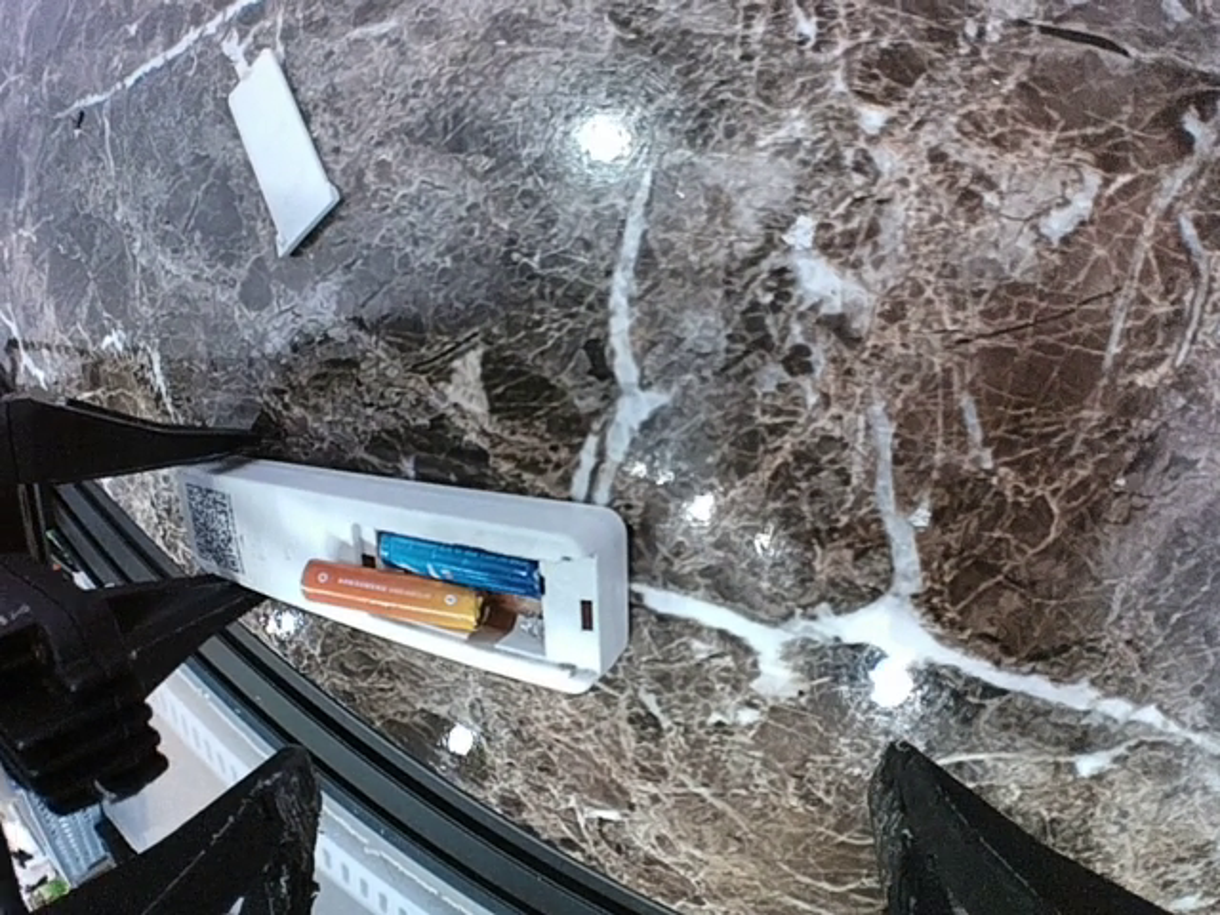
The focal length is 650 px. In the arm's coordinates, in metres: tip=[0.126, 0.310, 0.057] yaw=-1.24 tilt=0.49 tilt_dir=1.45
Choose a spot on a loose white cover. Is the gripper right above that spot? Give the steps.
Loose white cover: pixel (283, 124)
Going straight down, the gripper lands at: (692, 653)
Error right in the image ≈ -0.117 m
Error up in the image ≈ 0.128 m
Image right, in the arm's axes = (cos(yaw), sin(yaw)) = (cos(-1.24), sin(-1.24)) = (0.325, -0.946)
Image up, in the arm's axes = (-sin(yaw), cos(yaw)) = (0.946, 0.325)
Move = error right · image right + error up · image up = -0.117 · (0.325, -0.946) + 0.128 · (0.946, 0.325) = (0.083, 0.152) m
Goal = tip + move = (0.126, 0.310) + (0.083, 0.152) = (0.209, 0.462) m
Distance to move = √(0.083² + 0.152²) = 0.173 m
Lined up (within 0.02 m)? 0.173 ≥ 0.02, so no
